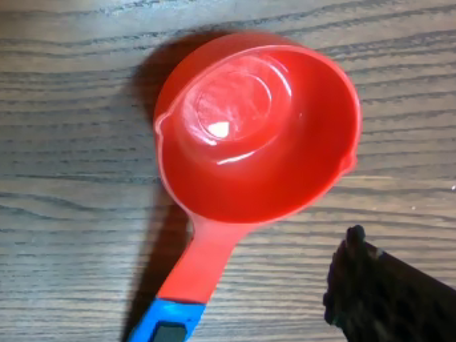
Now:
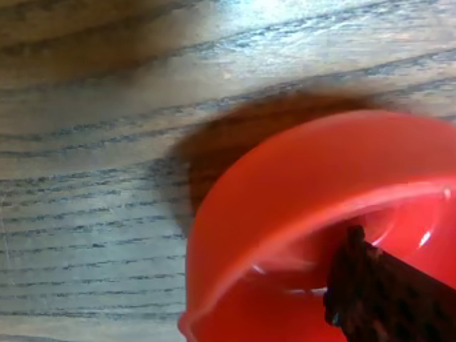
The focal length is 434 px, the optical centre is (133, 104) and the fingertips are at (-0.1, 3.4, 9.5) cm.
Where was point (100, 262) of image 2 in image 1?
[94, 137]
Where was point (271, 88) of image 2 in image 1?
[206, 26]
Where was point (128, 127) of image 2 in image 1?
[125, 43]
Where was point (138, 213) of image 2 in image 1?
[123, 102]
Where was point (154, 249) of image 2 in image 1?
[130, 128]
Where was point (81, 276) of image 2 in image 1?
[81, 147]
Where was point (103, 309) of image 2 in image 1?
[92, 173]
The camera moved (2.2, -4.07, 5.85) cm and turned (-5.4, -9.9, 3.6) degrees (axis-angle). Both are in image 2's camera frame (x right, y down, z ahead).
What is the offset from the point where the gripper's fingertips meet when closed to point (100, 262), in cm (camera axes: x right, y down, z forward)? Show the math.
Match in image 1: (94, 137)
Lens distortion: small
Corrected for the turn = (94, 137) rotated by (5.4, 9.9, -3.6) degrees = (170, 96)
Parallax in y = 96 - 262 = -166 px
Pixels from centre = 96 - 104 = -8 px
Depth = (focal length × move down - pixels from centre × move ahead) / parallax = (434 × (-4.07) - (-8) × 5.85) / (-166) = (-1766.38 - (-46.8)) / (-166) = -1719.58 / (-166) = 10.4 cm
Right of the camera = (x - centre x) × depth / focal length = (100 - 133) × 10.4 / 434 = -0.8 cm
Down from the camera = (y - centre y) × depth / focal length = (262 - 104) × 10.4 / 434 = 3.8 cm
From the fingertips = (right, down, depth) - fingertips = (-0.8, 3.8, 10.4) - (-0.1, 3.4, 9.5) = (-0.7, 0.4, 0.9) cm
Is that point where the fingertips would close? maybe
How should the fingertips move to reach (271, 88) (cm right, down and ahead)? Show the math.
Match in image 1: (206, 26)
Lens distortion: small
Corrected for the turn = (206, 26) rotated by (5.4, 9.9, -3.6) degrees = (282, -29)
Parallax in y = -29 - 88 = -117 px
Pixels from centre = -29 - 104 = -133 px
Depth = (focal length × move down - pixels from centre × move ahead) / parallax = (434 × (-4.07) - (-133) × 5.85) / (-117) = (-1766.38 - (-778.05)) / (-117) = -988.33 / (-117) = 8.4 cm
Right of the camera = (x - centre x) × depth / focal length = (271 - 133) × 8.4 / 434 = 2.7 cm
Down from the camera = (y - centre y) × depth / focal length = (88 - 104) × 8.4 / 434 = -0.3 cm
From the fingertips = (right, down, depth) - fingertips = (2.7, -0.3, 8.4) - (-0.1, 3.4, 9.5) = (2.8, -3.7, -1.1) cm
Is that point where the fingertips would close? no
